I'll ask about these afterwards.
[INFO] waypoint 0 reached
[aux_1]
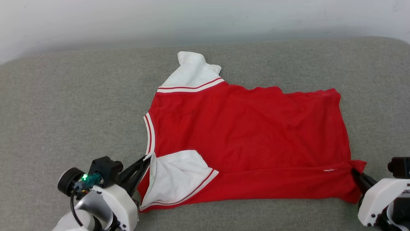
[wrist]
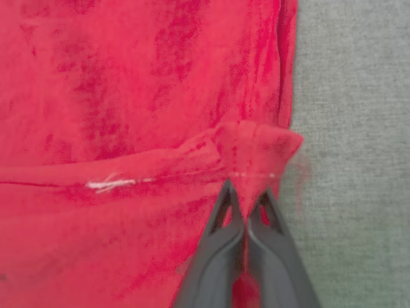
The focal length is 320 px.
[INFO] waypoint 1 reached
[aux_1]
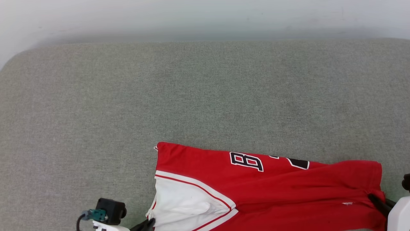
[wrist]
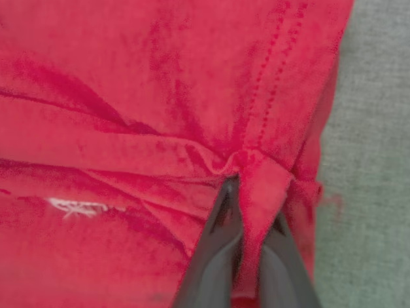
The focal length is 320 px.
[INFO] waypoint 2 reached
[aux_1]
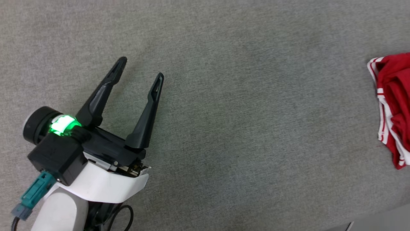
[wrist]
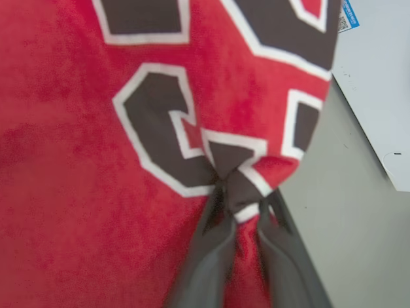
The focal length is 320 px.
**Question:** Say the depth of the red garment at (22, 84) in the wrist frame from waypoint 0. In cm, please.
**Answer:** 17.3 cm

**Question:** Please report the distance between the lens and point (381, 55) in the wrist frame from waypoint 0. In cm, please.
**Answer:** 13.7 cm

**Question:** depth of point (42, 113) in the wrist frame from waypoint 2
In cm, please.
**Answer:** 12.8 cm

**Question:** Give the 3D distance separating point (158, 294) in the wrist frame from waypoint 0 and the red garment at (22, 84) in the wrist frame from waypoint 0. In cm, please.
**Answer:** 12.6 cm

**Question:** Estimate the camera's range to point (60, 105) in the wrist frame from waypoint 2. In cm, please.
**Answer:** 12.9 cm

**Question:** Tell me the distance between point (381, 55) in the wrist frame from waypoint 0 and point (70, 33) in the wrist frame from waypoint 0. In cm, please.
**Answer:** 14.9 cm

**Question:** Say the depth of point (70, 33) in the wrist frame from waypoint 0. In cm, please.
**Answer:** 16.8 cm

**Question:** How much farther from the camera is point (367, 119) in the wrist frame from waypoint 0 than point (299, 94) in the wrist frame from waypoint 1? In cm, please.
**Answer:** 3.7 cm

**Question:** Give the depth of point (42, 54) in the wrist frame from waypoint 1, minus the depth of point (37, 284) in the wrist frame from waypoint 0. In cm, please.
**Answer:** -3.5 cm

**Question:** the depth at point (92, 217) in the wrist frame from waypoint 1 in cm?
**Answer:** 11.1 cm

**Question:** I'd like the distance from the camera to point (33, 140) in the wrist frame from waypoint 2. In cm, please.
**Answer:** 12.8 cm

